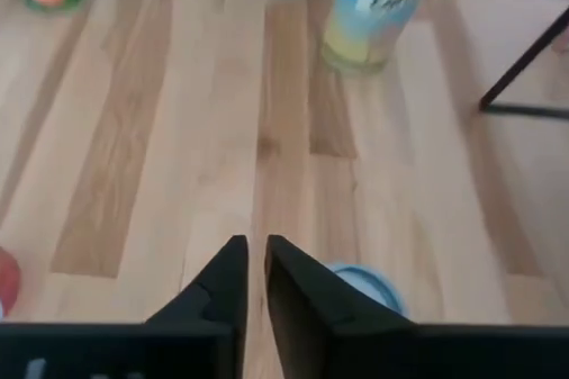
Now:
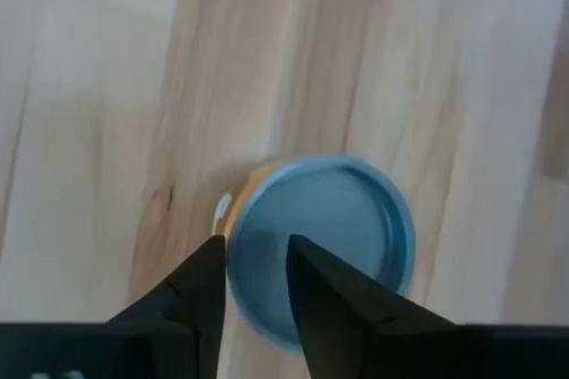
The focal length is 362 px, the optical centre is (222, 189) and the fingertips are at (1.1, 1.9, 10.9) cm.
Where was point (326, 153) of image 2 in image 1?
[348, 261]
